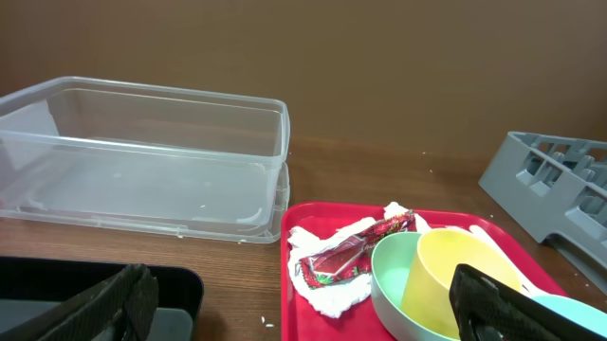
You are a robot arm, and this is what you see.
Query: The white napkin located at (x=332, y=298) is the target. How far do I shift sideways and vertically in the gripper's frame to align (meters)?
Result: To center the white napkin located at (x=332, y=298) on the tool axis, the gripper moves 0.026 m to the right and 0.158 m down.
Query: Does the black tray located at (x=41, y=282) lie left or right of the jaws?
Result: From what I can see, left.
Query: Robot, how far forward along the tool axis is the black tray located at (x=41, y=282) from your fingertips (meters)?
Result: It's 0.105 m.
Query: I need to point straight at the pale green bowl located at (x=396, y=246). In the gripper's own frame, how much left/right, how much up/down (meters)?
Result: You'd move 0.095 m to the right and 0.135 m down.
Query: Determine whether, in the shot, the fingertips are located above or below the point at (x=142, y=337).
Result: In the shot, the fingertips are above the point at (x=142, y=337).
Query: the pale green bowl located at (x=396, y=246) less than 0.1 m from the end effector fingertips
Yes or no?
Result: No
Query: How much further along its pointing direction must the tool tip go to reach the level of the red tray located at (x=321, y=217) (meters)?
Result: Looks like 0.259 m.
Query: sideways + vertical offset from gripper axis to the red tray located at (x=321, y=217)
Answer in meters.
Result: To center the red tray located at (x=321, y=217) on the tool axis, the gripper moves 0.022 m to the right and 0.155 m down.
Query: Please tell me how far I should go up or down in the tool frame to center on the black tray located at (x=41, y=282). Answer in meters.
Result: The up/down move of the end effector in its own frame that lines it up with the black tray located at (x=41, y=282) is 0.112 m down.
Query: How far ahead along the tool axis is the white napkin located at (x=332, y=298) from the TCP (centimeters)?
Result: I'd say 13.1 cm.
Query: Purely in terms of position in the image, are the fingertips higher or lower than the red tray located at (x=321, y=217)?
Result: The fingertips are lower in the image.
